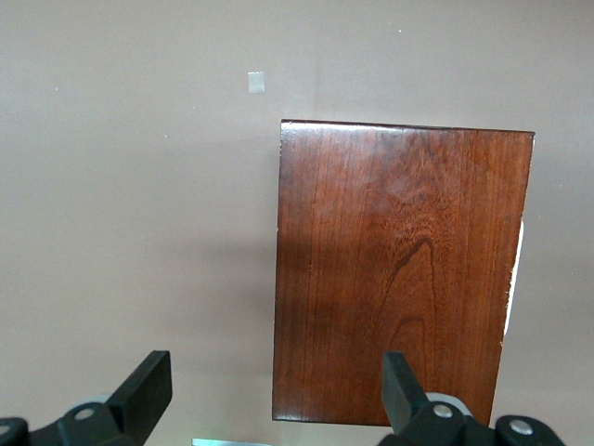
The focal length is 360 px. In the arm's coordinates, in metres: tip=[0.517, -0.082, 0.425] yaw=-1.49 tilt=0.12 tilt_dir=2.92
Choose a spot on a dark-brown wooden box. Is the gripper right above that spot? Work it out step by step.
Dark-brown wooden box: pixel (401, 216)
Spot straight below the gripper: (297, 242)
Offset right in the image ≈ 0.108 m
Offset up in the image ≈ 0.026 m
Image right, in the arm's axes = (cos(yaw), sin(yaw)) = (cos(-1.49), sin(-1.49)) = (0.081, -0.997)
Image up, in the arm's axes = (-sin(yaw), cos(yaw)) = (0.997, 0.081)
Move = offset right × image right + offset up × image up = 0.108 × (0.081, -0.997) + 0.026 × (0.997, 0.081) = (0.035, -0.106) m
Target = tip + move = (0.517, -0.082) + (0.035, -0.106) = (0.552, -0.188) m
Length of the move = √(0.035² + (-0.106)²) = 0.112 m
Lined up (within 0.02 m)? 0.112 ≥ 0.02, so no
